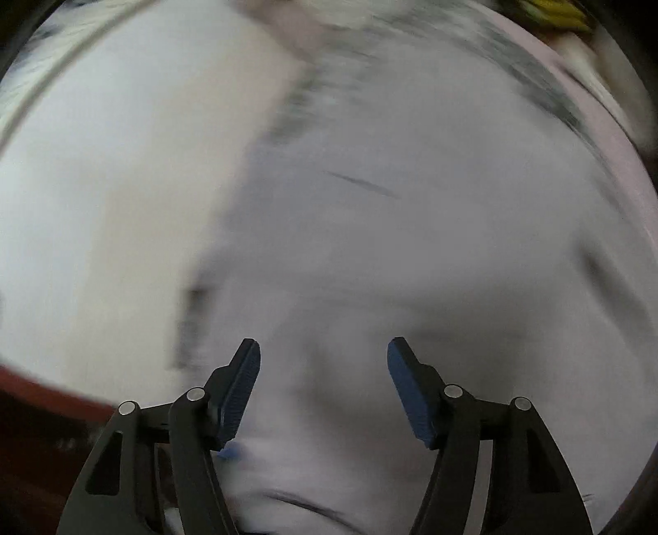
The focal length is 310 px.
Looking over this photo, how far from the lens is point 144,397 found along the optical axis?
0.457 m

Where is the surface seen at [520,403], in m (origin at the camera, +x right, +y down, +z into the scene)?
(0.050, 0.032, 0.067)

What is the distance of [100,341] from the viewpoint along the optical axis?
410mm

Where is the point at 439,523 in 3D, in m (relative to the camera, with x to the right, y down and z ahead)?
(0.019, 0.042, 0.039)

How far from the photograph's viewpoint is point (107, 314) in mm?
427

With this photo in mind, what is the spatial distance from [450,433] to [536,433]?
24mm

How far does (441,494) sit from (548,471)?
29 millimetres

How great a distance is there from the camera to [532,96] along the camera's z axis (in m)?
0.142

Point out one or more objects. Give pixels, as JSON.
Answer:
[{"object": "pale wall", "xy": [103, 206]}]

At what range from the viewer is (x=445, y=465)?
0.052m

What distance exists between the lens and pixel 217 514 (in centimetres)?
3.9

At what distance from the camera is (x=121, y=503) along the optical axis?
0.124 ft

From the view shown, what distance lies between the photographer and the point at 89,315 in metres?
0.401
